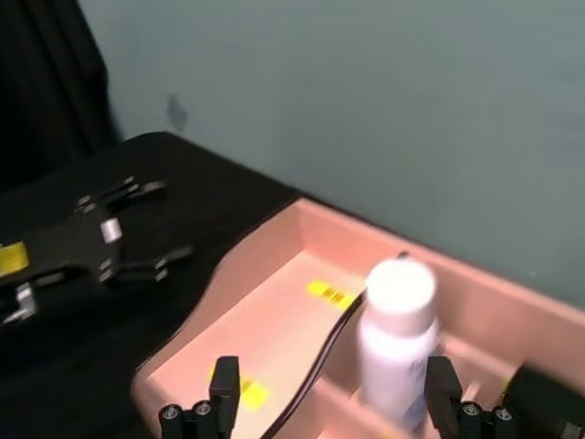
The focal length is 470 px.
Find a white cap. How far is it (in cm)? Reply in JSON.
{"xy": [401, 284], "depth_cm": 23.3}
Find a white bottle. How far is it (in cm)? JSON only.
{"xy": [399, 331], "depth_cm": 23.2}
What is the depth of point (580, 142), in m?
0.377
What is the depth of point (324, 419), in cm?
30.5
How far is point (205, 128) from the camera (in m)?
0.768
